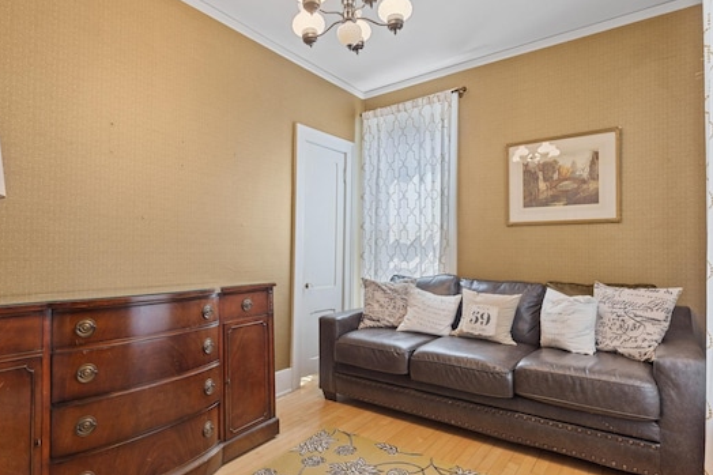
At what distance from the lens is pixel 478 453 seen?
237 cm

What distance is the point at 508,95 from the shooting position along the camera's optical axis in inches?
139

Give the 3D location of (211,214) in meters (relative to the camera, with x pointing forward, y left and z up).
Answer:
(2.87, 1.04, 0.16)

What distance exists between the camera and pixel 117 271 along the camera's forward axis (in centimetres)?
231

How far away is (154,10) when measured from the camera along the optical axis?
2544 millimetres

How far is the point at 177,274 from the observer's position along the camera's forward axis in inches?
104

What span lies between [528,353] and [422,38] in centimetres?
253

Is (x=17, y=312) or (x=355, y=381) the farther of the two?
(x=355, y=381)

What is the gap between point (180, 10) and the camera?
269 centimetres

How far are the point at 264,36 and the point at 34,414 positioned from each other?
293 centimetres

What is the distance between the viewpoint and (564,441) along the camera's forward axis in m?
2.22

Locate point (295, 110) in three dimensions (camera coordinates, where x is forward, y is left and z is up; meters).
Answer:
(3.60, 0.54, 1.12)

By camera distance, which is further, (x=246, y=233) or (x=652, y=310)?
(x=246, y=233)

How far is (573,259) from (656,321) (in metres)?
0.86

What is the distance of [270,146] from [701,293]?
3277 mm

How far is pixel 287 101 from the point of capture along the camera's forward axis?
3518mm

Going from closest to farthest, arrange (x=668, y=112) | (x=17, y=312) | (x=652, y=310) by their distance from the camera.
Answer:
(x=17, y=312) < (x=652, y=310) < (x=668, y=112)

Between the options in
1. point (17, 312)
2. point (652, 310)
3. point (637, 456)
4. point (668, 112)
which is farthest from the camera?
point (668, 112)

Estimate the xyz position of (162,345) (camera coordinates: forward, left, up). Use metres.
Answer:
(1.91, 0.94, -0.52)

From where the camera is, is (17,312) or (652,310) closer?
(17,312)

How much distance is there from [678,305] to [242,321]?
284cm

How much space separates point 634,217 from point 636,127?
658 millimetres

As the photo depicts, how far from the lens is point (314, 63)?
3722mm
